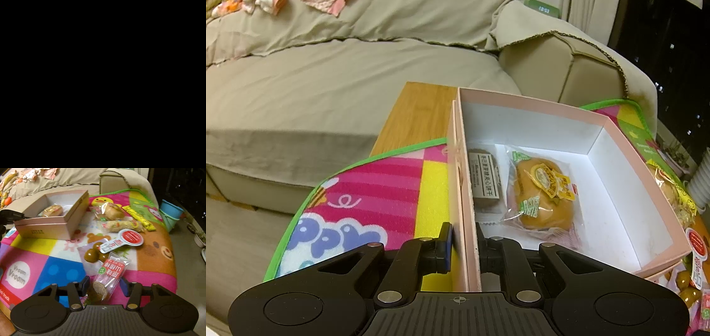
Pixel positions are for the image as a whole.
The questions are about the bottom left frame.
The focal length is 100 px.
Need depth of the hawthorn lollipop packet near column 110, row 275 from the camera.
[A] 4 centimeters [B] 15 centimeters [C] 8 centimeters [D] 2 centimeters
B
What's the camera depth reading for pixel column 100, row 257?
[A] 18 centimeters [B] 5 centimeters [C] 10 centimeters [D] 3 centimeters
A
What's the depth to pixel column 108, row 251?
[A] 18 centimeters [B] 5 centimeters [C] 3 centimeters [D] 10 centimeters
A
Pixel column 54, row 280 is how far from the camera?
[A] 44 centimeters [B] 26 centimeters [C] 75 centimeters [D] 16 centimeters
D
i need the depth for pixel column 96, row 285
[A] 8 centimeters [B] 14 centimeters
B
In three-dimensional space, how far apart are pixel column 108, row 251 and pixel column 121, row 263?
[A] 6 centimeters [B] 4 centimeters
B
